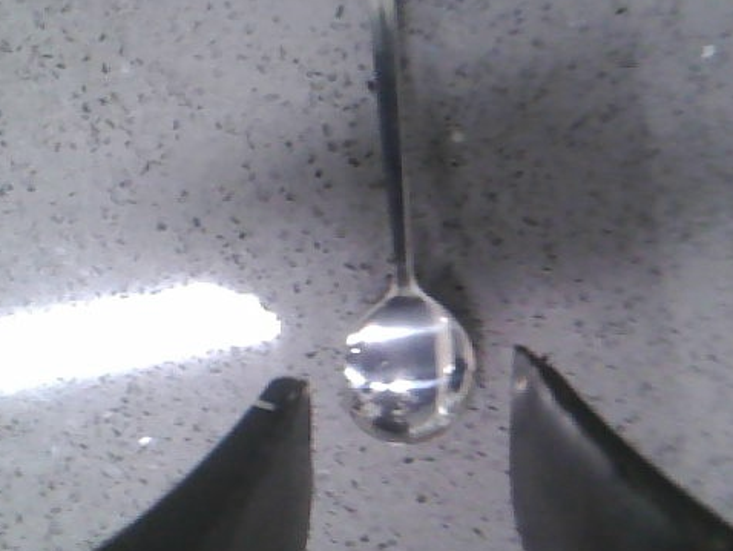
[request] Pixel <339, 132>: more than 10 in from the lens or not? Reply YES or NO.
[reply] NO
[request] how far away is pixel <358, 289> from the camera in this shot
I need it in inches. Use a full sentence.
[reply] The estimated depth of pixel <358, 289> from the camera is 8.2 in.
[request] Find the distance between pixel <0, 316> and the camera. I need it in inches. Tell me briefly.
[reply] The camera's distance to pixel <0, 316> comes out to 8.1 in.
[request] How much is the distance from pixel <623, 382> to pixel <39, 521>? I need it in inches. Tell me briefly.
[reply] Between pixel <623, 382> and pixel <39, 521>, the distance is 6.6 in.
[request] Please estimate how far pixel <235, 346> lies from pixel <425, 152>. I need it in inches. Use a full sentence.
[reply] In the real scene, pixel <235, 346> and pixel <425, 152> are separated by 2.9 in, point to point.
